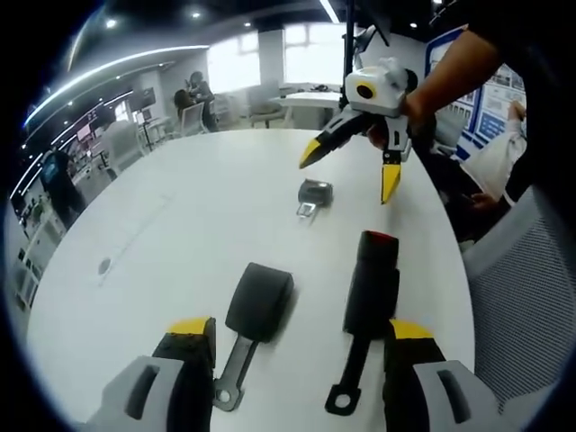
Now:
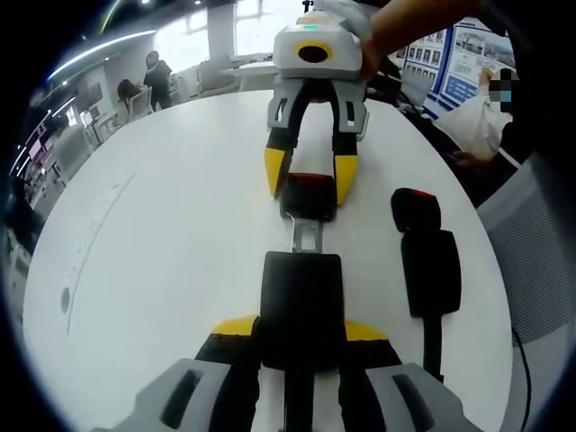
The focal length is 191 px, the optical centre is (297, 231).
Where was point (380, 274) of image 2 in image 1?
[329, 294]
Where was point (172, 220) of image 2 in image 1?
[201, 232]
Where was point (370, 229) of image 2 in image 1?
[334, 261]
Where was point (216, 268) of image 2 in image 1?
[221, 267]
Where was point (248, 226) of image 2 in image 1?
[249, 245]
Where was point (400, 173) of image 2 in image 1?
[386, 217]
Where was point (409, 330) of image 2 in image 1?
[340, 342]
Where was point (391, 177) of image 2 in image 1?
[373, 221]
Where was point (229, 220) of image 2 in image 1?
[238, 239]
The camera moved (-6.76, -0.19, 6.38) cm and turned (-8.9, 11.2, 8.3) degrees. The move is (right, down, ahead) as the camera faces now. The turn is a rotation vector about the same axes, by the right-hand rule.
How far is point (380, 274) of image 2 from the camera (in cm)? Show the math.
Same point in image 1: (329, 294)
Lens distortion: too large to triangulate
Depth by eye ≈ 14.7 cm
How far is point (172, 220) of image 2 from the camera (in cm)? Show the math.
Same point in image 1: (201, 232)
Lens distortion: too large to triangulate
Depth by eye ≈ 17.4 cm
